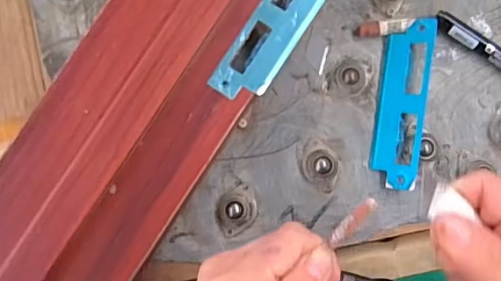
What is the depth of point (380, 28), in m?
0.422
